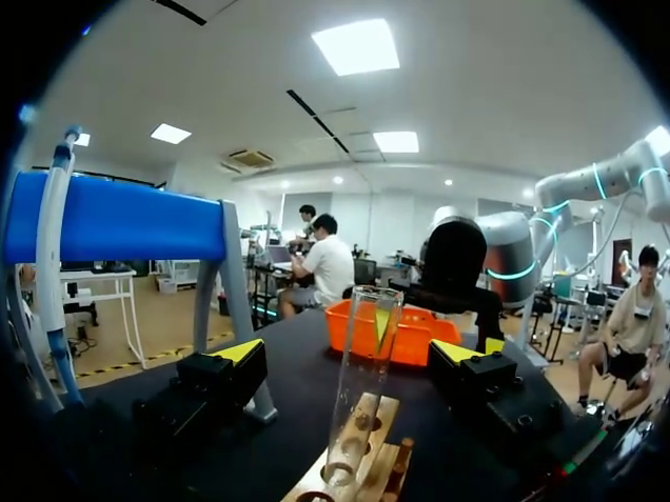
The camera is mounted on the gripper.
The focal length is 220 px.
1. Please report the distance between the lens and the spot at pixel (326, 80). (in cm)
175 centimeters
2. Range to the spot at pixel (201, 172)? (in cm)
412 centimeters
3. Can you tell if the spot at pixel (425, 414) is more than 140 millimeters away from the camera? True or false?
true
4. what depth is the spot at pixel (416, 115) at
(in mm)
2159 millimeters
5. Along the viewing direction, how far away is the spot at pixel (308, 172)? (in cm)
429 centimeters
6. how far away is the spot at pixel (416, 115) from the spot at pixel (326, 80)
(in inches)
44 inches
